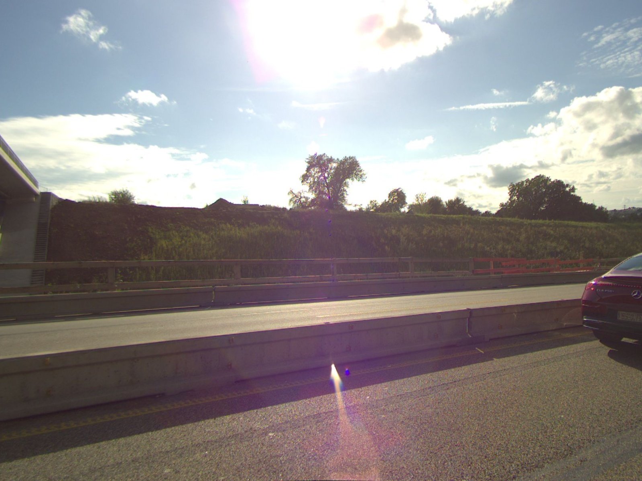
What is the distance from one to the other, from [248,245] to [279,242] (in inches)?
157

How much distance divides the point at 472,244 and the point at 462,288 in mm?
51937

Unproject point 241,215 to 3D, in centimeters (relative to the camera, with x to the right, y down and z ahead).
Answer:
(-1012, -307, 5095)

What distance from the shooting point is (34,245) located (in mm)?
36096

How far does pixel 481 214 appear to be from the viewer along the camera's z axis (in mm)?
76329

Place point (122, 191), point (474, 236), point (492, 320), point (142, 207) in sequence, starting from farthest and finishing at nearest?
point (122, 191) > point (474, 236) > point (142, 207) > point (492, 320)

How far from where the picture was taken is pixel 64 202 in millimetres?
42753

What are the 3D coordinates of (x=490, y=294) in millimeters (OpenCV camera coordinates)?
(5159, 1585, 11887)

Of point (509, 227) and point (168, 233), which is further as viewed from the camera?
point (509, 227)

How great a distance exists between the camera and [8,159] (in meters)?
28.5

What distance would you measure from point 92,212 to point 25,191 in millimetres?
6488

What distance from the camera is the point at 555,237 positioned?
76.9 metres

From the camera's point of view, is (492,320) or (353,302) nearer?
(492,320)

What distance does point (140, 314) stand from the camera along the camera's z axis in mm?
8994

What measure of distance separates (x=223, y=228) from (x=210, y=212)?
4895mm

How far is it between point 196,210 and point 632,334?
161 ft

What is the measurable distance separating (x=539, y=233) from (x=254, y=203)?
2220 inches

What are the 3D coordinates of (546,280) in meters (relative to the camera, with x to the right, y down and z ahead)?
(10.44, 1.79, 18.03)

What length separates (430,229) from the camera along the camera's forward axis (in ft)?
204

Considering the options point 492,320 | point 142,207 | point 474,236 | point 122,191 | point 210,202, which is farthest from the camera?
point 122,191

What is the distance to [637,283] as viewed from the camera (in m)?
4.59

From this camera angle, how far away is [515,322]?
21.5 feet

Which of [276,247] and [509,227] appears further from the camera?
[509,227]
